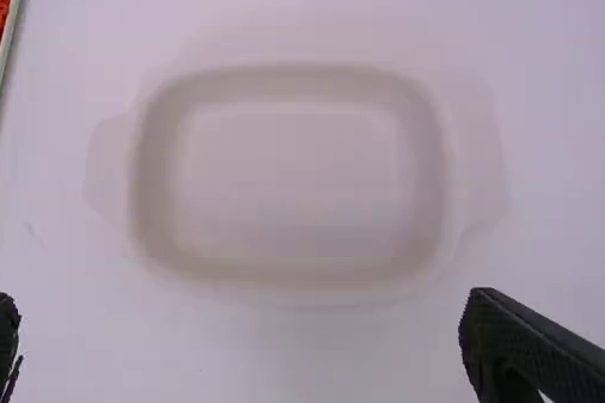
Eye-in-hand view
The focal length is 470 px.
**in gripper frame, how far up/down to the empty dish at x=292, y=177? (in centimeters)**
Move 8.1 centimeters down.

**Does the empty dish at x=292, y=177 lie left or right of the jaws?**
Right, I think.

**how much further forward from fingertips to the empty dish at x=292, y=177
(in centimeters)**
I'd say 19.8 centimeters.

